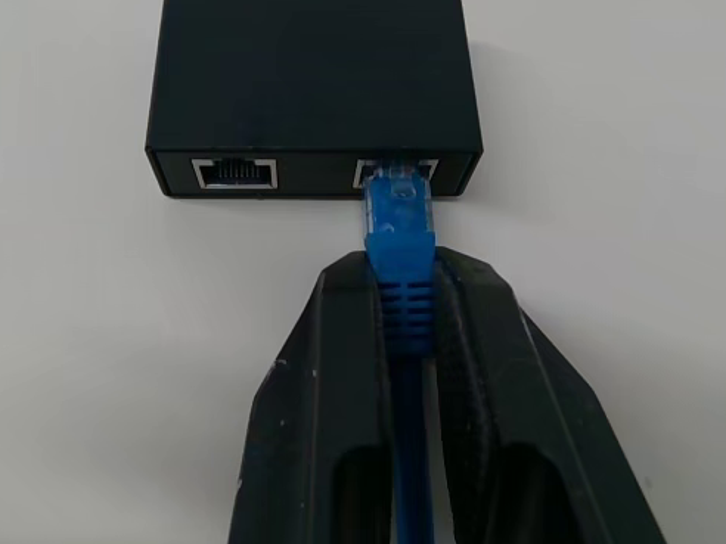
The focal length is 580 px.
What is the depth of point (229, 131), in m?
0.098
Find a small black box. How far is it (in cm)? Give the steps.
Pixel: (312, 65)
Opposite edges: (155, 72), (471, 72)
Size in pixels = 471 - 155 = 316 px
Actual size ≈ 5.6 cm
Distance from the camera = focal length × actual size / size in pixels = 580 × 5.6 / 316 = 10.3 cm
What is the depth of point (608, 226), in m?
0.116
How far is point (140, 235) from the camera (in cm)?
10.7
